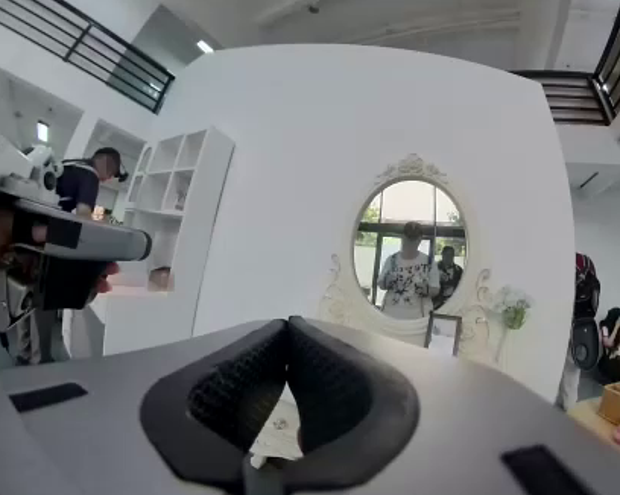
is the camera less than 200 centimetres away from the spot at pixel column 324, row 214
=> yes
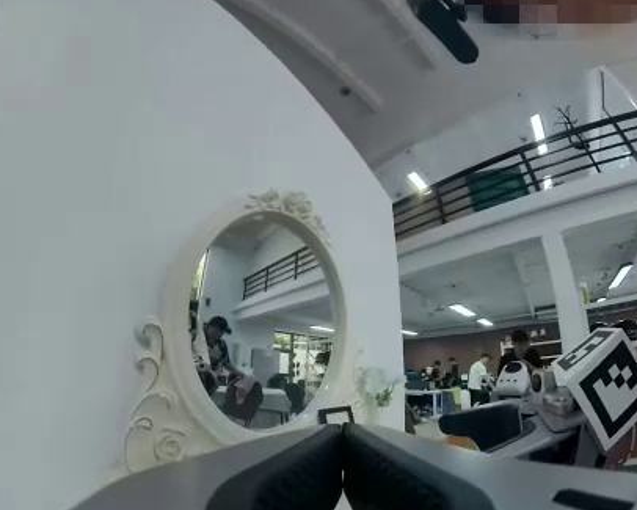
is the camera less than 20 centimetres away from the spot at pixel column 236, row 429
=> no
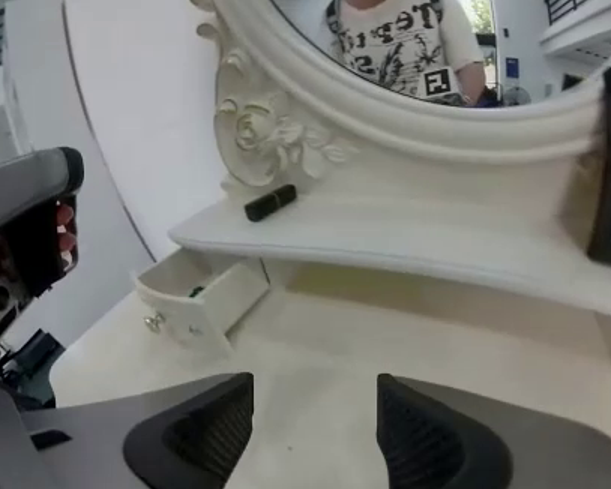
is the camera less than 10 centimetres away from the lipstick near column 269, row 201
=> no
